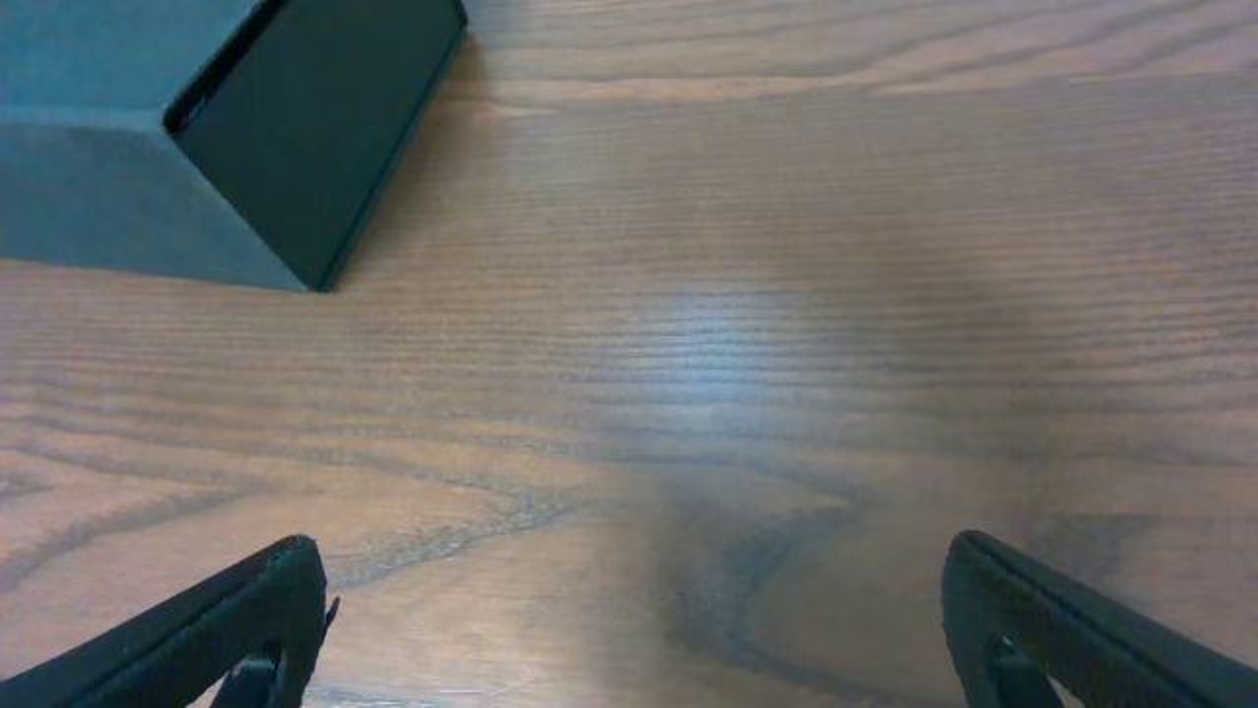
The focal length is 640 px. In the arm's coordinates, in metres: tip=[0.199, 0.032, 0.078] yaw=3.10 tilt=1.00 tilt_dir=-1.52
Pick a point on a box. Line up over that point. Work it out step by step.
Box: at (207, 117)
Where the gripper would land: (669, 658)
Gap right in the image ~ -0.132 m
Gap up in the image ~ 0.142 m
Image right, in the arm's axes = (cos(yaw), sin(yaw)) = (cos(3.10), sin(3.10)) = (-0.999, 0.042)
Image up, in the arm's axes = (-sin(yaw), cos(yaw)) = (-0.042, -0.999)
Move = gap right * image right + gap up * image up = -0.132 * (-0.999, 0.042) + 0.142 * (-0.042, -0.999) = (0.126, -0.147) m
Target = tip + move = (0.199, 0.032) + (0.126, -0.147) = (0.325, -0.115) m
Distance to move = sqrt(0.126**2 + (-0.147)**2) = 0.194 m
Lined up before the move (within 0.02 m)? 0.194 >= 0.02, so no
